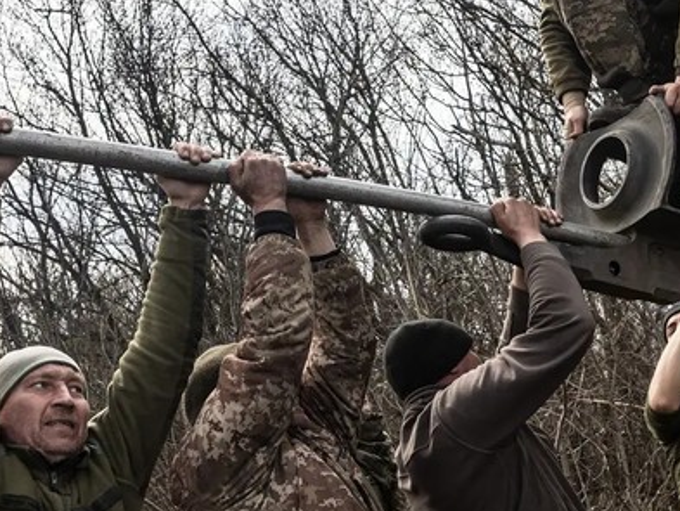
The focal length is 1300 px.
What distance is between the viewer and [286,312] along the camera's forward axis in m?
3.29

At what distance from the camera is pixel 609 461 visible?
6.59 metres

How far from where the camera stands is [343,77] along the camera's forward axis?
82.4 feet

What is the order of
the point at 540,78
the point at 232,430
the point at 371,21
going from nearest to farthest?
the point at 232,430 → the point at 540,78 → the point at 371,21

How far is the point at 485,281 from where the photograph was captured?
7.74m

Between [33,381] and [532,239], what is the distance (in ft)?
4.94

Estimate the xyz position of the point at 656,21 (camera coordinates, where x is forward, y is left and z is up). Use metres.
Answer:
(4.78, -1.18, 0.87)

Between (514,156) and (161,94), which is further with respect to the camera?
(161,94)

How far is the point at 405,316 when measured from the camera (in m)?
7.81

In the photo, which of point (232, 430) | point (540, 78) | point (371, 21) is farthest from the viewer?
point (371, 21)

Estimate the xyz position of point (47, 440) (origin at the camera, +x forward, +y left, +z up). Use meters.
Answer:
(3.38, 0.75, -0.47)

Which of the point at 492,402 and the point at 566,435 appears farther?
the point at 566,435

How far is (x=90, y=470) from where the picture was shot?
3.39m

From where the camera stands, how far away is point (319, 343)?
3.79 meters

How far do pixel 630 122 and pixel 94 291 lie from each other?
11883 mm

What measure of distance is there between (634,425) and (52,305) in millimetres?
11592

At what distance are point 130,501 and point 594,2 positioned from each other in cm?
250

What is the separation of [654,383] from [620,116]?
3.38 ft

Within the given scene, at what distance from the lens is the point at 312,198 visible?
3.84 metres

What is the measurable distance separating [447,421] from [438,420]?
34mm

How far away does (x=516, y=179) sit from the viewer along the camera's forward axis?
12080 mm

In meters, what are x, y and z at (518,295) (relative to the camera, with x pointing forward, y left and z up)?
(4.25, -0.58, -0.13)

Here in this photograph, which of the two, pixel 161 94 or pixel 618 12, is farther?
pixel 161 94
